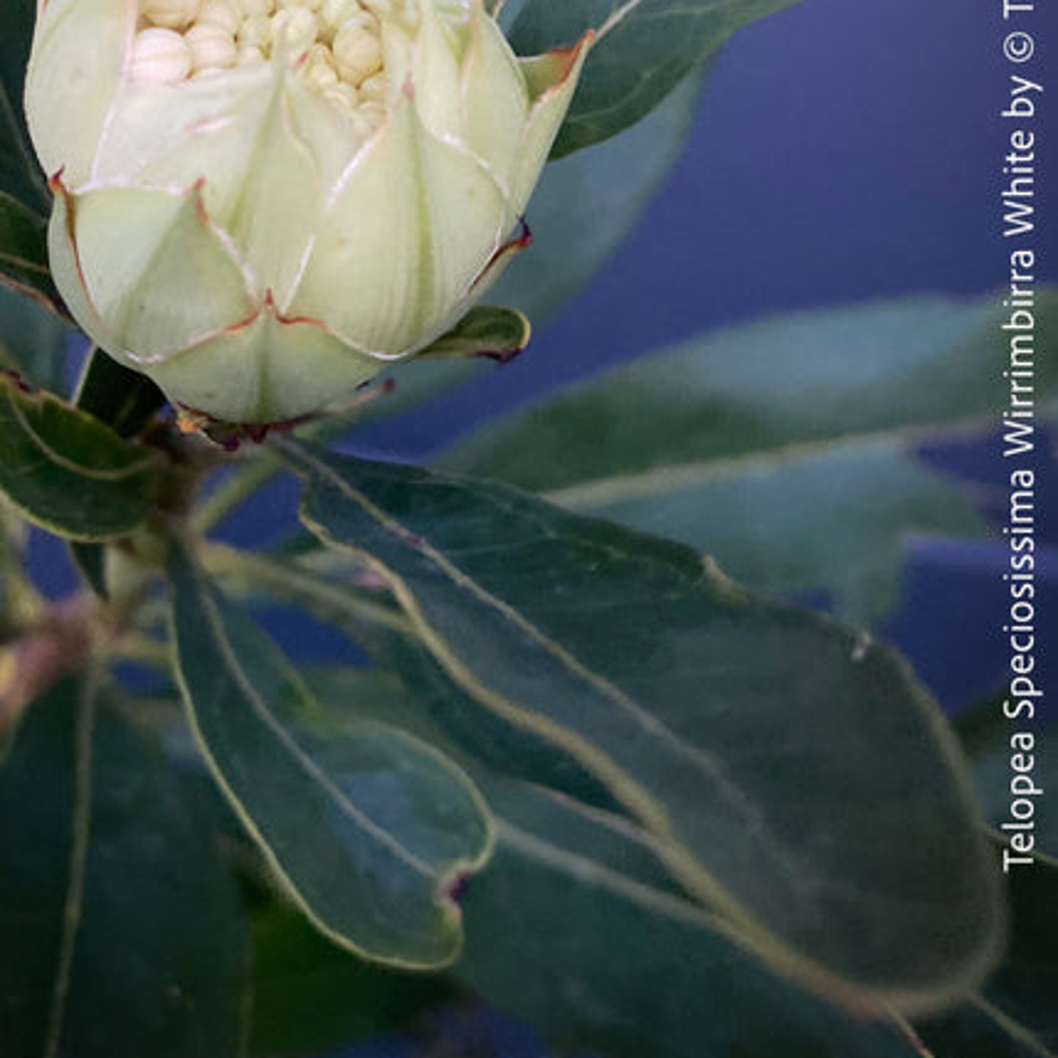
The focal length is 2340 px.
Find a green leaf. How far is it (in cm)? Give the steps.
Pixel: (699, 723)
Opposite edges: (279, 442), (995, 945)
Apparent size = √((995 − 279)² + (945 − 442)²) = 875 px
Physical size ≈ 8.3 cm
Depth = focal length × physical size / apparent size = 2340 × 8.3 / 875 = 22.2 cm
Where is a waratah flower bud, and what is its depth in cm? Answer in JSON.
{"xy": [279, 136], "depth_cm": 22.5}
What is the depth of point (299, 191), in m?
0.23
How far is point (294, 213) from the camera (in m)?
0.23
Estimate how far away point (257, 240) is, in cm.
22.9
